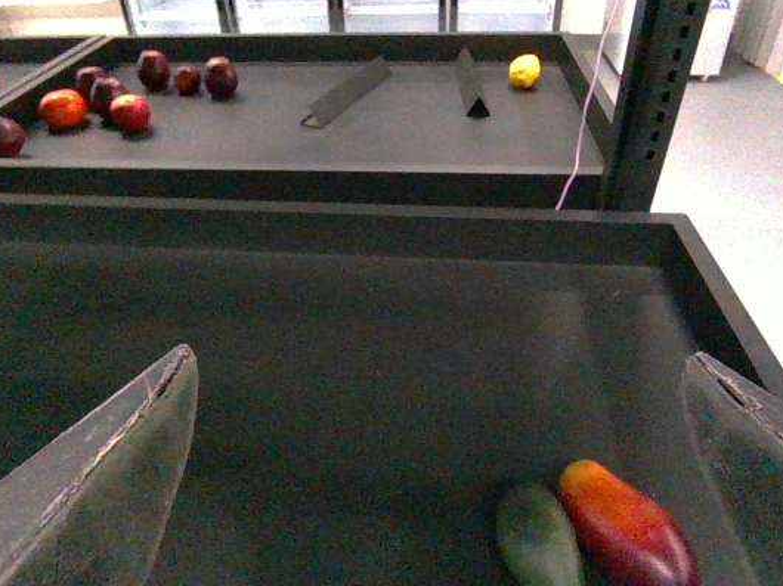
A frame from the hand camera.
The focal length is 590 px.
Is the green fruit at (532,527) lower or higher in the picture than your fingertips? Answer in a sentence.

In the picture, the green fruit at (532,527) appears lower than the fingertips.

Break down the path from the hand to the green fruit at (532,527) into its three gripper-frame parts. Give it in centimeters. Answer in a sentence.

Along the gripper's own axes, the green fruit at (532,527) is offset from the fingertips by 9.8 cm to the right, 33.9 cm down and 19.6 cm forward.

